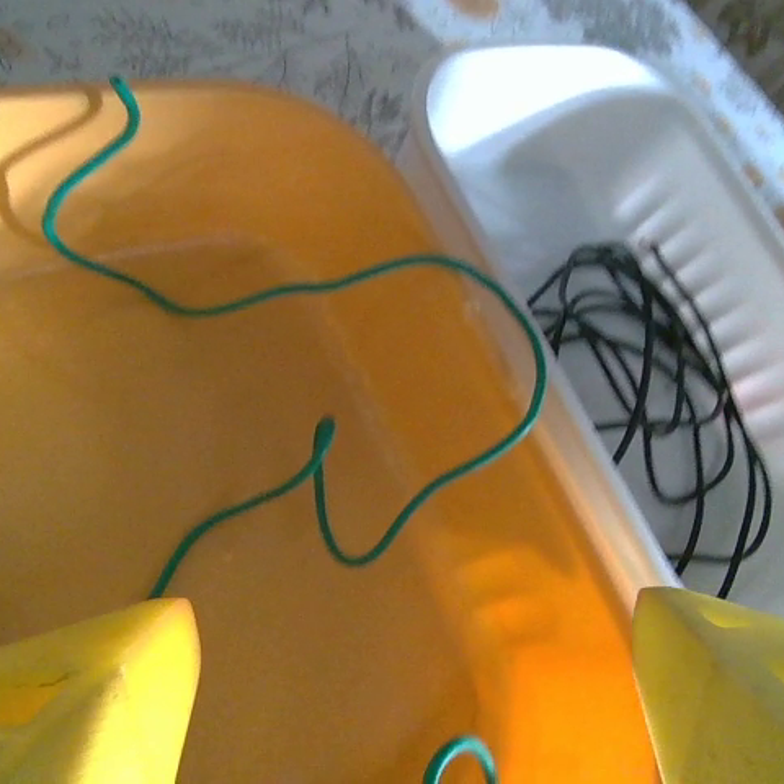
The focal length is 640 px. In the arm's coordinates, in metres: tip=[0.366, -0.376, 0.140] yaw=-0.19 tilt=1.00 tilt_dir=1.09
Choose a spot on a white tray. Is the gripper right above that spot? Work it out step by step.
White tray: pixel (561, 115)
Where the gripper would land: (258, 678)
Error right in the picture ~ 0.112 m
Error up in the picture ~ 0.247 m
Picture right, in the arm's axes = (cos(yaw), sin(yaw)) = (cos(-0.19), sin(-0.19)) = (0.982, -0.189)
Picture up, in the arm's axes = (-sin(yaw), cos(yaw)) = (0.189, 0.982)
Move = error right * picture right + error up * picture up = 0.112 * (0.982, -0.189) + 0.247 * (0.189, 0.982) = (0.157, 0.221) m
Target = tip + move = (0.366, -0.376) + (0.157, 0.221) = (0.523, -0.155) m
Distance to move = sqrt(0.157**2 + 0.221**2) = 0.271 m
Lined up (within 0.02 m)? 0.271 >= 0.02, so no
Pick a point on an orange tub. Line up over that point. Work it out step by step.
Orange tub: pixel (5, 441)
Where the gripper would land: (258, 678)
Error right in the picture ~ -0.081 m
Error up in the picture ~ 0.061 m
Picture right, in the arm's axes = (cos(yaw), sin(yaw)) = (cos(-0.19), sin(-0.19)) = (0.982, -0.189)
Picture up, in the arm's axes = (-sin(yaw), cos(yaw)) = (0.189, 0.982)
Move = error right * picture right + error up * picture up = -0.081 * (0.982, -0.189) + 0.061 * (0.189, 0.982) = (-0.068, 0.075) m
Target = tip + move = (0.366, -0.376) + (-0.068, 0.075) = (0.298, -0.301) m
Distance to move = sqrt((-0.068)**2 + 0.075**2) = 0.101 m
Lined up already (within 0.02 m)? 0.101 >= 0.02, so no
